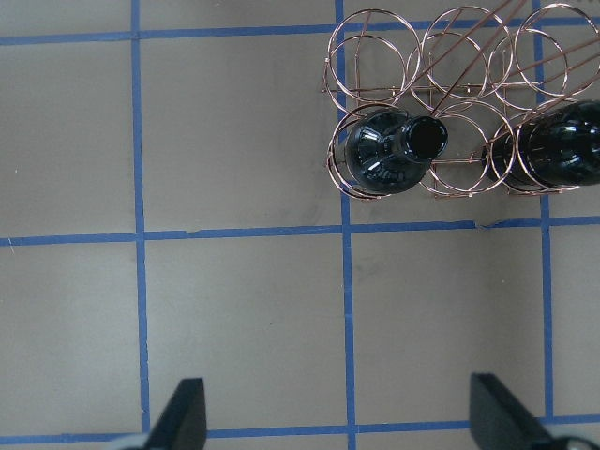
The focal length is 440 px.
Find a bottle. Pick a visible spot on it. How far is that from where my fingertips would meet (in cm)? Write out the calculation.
Where the fingertips would meet: at (333, 382), depth ≈ 16.0 cm
Bottle: at (397, 164), depth ≈ 33.0 cm
Forward = object depth - fingertip depth = 33.0 - 16.0 = 17.0 cm
Right of the fingertips ≈ 6.0 cm
Down from the fingertips ≈ -10.3 cm
Distance = √(forward² + right² + down²) = √(17.0² + 6.0² + (-10.3)²) = 20.8 cm
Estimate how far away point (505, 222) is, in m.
0.522
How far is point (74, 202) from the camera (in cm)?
52.0
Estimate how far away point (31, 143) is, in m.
0.519
